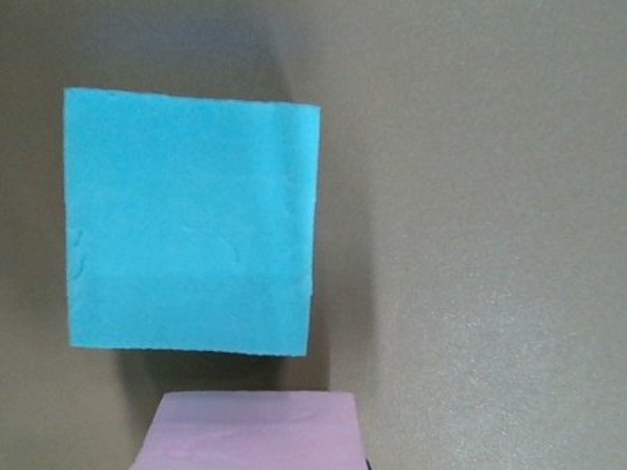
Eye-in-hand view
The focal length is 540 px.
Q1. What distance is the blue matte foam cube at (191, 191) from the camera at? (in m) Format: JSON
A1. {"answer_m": 0.124}

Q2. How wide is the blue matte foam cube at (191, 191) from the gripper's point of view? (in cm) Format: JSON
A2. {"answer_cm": 5.8}

